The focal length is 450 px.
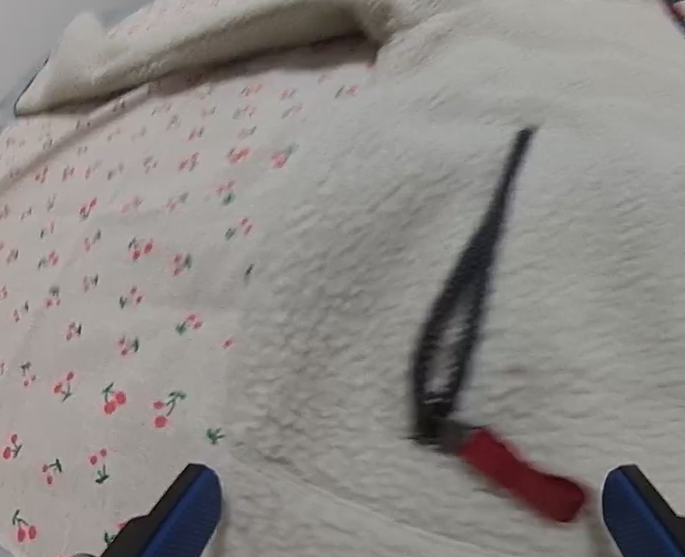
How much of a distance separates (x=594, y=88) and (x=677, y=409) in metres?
0.200

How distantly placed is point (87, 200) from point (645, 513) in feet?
1.039

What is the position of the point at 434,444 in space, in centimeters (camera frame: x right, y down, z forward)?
(2.7, 4.9, 12.6)

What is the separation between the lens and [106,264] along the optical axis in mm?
221

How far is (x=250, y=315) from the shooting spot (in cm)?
14.7

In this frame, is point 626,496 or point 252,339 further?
point 252,339

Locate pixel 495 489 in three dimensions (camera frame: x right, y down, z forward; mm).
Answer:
(43, 60, 115)

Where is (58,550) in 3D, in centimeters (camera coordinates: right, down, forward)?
(-12.0, 10.0, 13.3)

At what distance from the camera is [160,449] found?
154mm

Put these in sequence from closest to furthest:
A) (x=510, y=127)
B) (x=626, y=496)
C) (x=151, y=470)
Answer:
(x=626, y=496), (x=151, y=470), (x=510, y=127)

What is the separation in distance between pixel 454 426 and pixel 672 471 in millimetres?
75

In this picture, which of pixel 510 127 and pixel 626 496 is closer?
pixel 626 496

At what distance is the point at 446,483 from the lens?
0.394ft

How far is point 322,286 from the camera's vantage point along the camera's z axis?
0.150m

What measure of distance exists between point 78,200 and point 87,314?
0.105m

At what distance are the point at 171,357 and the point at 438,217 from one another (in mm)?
120

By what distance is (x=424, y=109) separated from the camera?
0.198m

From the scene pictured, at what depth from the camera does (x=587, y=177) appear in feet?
0.540

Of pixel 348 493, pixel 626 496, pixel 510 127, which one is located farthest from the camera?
pixel 510 127

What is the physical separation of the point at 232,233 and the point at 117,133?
0.580ft

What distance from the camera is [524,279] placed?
0.145m

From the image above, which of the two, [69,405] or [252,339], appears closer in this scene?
[252,339]

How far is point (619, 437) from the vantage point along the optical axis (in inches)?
4.56
